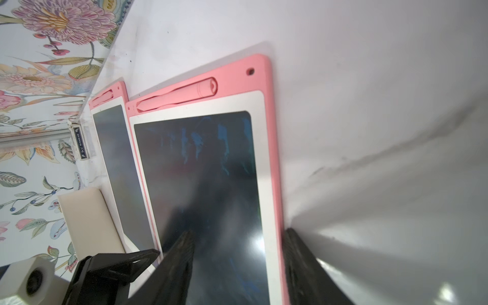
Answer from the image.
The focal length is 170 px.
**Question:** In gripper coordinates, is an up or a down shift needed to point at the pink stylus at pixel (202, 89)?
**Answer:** up

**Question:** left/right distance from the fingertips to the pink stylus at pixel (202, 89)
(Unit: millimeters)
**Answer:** 23 mm to the left

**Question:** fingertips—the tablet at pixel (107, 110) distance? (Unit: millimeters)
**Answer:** 268 mm

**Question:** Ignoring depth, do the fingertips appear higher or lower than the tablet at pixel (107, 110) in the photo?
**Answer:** lower

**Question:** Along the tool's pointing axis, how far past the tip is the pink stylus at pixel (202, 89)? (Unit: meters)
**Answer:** 0.05 m

